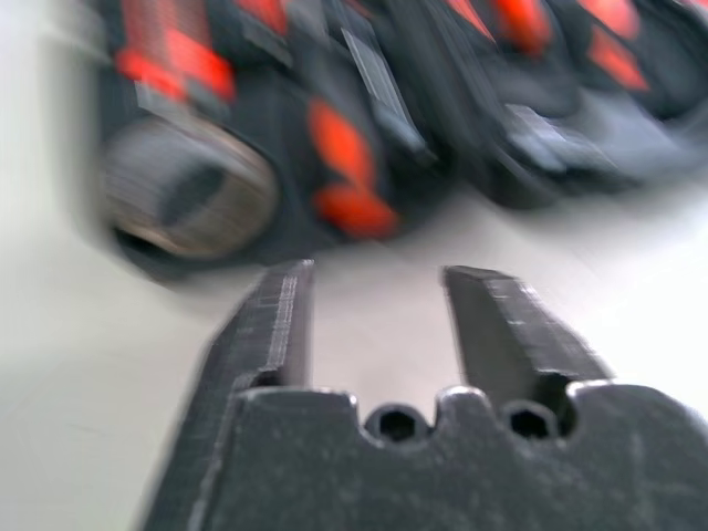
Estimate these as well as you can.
In terms of distance to the camera, between the spot at x=649, y=122 and the spot at x=217, y=426 the larger belongs to the spot at x=649, y=122.
From the lens, the spot at x=538, y=323 is about 7.2 cm away.
distance from the spot at x=281, y=236 to the spot at x=524, y=386 is roughly 10.6 cm
The distance between the lens and the spot at x=570, y=69 is 18.7 cm.
